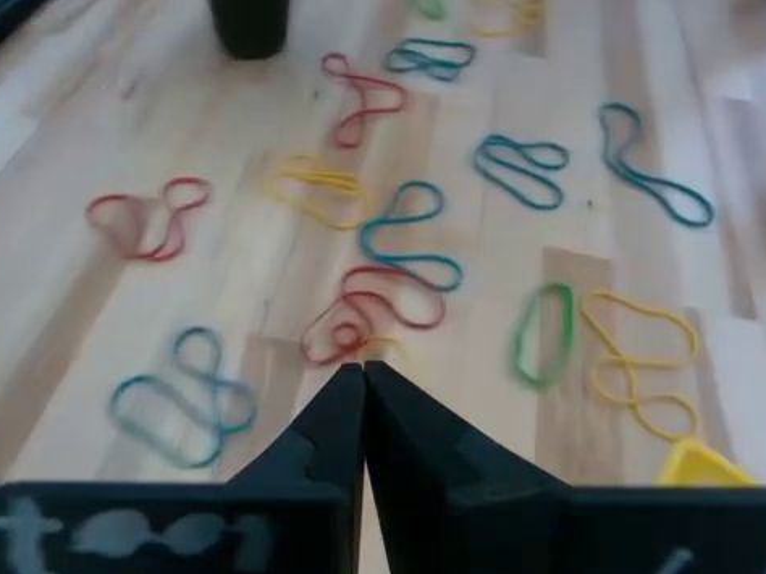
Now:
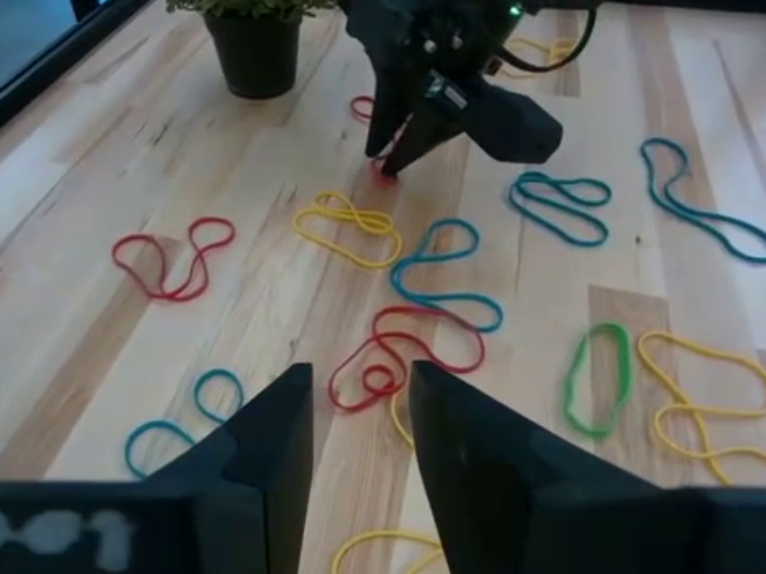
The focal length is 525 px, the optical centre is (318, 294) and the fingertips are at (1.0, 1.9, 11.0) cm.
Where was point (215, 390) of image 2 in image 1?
[195, 346]
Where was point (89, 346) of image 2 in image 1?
[70, 306]
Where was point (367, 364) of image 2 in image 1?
[336, 321]
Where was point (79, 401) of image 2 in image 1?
[63, 361]
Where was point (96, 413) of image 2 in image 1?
[79, 371]
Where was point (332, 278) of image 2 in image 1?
[304, 239]
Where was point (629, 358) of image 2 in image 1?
[573, 314]
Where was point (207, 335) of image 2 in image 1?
[185, 294]
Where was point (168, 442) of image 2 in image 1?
[154, 394]
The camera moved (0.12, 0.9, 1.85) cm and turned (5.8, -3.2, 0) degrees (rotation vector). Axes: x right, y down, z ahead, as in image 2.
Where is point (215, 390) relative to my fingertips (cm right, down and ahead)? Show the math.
In image 1: (195, 346)
Lens distortion: small
Without the rotation = (195, 346) rotated by (-5.8, 3.2, 0) degrees = (224, 399)
Parallax in x = 224 - 215 = 9 px, too small to triangulate
Depth by eye: about 29.0 cm
Right of the camera = (x - centre x) * depth / focal length = (215 - 318) * 29.0 / 525 = -5.7 cm
Down from the camera = (y - centre y) * depth / focal length = (390 - 294) * 29.0 / 525 = 5.3 cm
Offset = (right, down, depth) - fingertips = (-5.7, 5.3, 29.0) - (1.0, 1.9, 11.0) = (-6.7, 3.4, 18.0) cm
Between the fingers? no
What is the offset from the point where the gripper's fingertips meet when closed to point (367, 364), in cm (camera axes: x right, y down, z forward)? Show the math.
In image 1: (336, 321)
Lens distortion: small
Without the rotation = (336, 321) rotated by (-5.8, 3.2, 0) degrees = (366, 375)
Parallax in y = 375 - 364 = 11 px
Pixels from centre = 375 - 294 = 81 px
Depth = (focal length * move down - pixels from centre * move ahead) / parallax = (525 * 0.9 - 81 * 1.85) / 11 = (472.5 - 149.85) / 11 = 322.65 / 11 = 29.3 cm
Right of the camera = (x - centre x) * depth / focal length = (367 - 318) * 29.3 / 525 = 2.7 cm
Down from the camera = (y - centre y) * depth / focal length = (364 - 294) * 29.3 / 525 = 3.9 cm
Offset = (right, down, depth) - fingertips = (2.7, 3.9, 29.3) - (1.0, 1.9, 11.0) = (1.7, 2.0, 18.3) cm
Between the fingers? no
